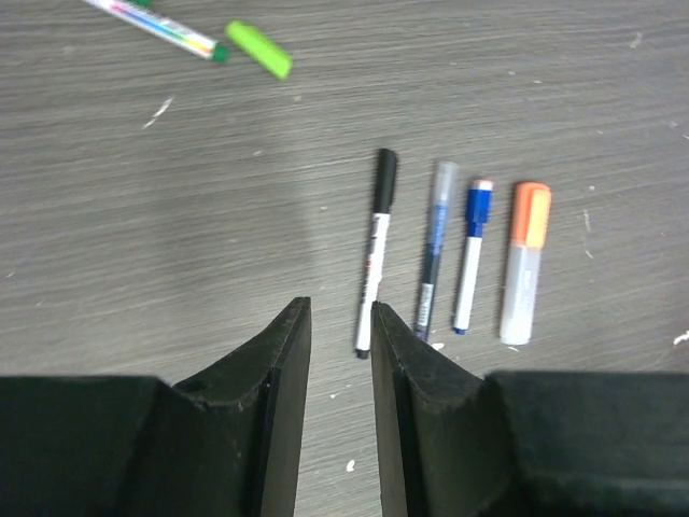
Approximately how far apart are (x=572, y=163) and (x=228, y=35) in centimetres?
25.5

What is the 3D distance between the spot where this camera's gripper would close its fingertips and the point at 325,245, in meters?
0.13

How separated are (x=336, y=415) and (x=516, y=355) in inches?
5.73

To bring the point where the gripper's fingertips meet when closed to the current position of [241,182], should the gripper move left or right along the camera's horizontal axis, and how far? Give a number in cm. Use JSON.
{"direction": "left", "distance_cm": 6.2}

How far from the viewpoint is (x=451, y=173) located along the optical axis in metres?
0.29

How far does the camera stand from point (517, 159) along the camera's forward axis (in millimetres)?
303

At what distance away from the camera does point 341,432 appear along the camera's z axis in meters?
0.30

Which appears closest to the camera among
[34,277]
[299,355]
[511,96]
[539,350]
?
[299,355]

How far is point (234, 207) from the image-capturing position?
0.869 feet

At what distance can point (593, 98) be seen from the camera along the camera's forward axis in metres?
0.31

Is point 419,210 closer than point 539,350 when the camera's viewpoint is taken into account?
Yes

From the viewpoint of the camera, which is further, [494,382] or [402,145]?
[402,145]

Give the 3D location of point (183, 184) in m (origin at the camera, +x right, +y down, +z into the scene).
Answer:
(-0.098, -0.046, 0.257)

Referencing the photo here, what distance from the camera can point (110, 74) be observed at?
0.24 meters

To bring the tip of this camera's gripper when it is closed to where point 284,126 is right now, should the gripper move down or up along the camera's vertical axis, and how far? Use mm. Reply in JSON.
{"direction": "up", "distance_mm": 101}

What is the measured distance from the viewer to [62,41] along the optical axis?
0.23 meters

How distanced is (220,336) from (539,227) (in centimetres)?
23.1

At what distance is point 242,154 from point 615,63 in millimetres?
280

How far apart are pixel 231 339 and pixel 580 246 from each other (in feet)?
0.88

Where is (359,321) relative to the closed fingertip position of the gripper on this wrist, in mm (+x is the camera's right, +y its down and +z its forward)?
(12, 25, 143)

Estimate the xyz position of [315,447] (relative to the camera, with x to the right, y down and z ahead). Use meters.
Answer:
(-0.020, 0.133, 0.299)

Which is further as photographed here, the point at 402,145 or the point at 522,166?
the point at 522,166

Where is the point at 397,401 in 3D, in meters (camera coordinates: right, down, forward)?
(0.009, 0.024, 0.071)

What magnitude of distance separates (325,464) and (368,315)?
0.379 feet

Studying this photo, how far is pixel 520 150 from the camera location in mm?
302

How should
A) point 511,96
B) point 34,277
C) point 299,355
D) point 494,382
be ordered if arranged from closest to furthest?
point 494,382, point 299,355, point 34,277, point 511,96

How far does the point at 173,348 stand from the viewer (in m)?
0.27
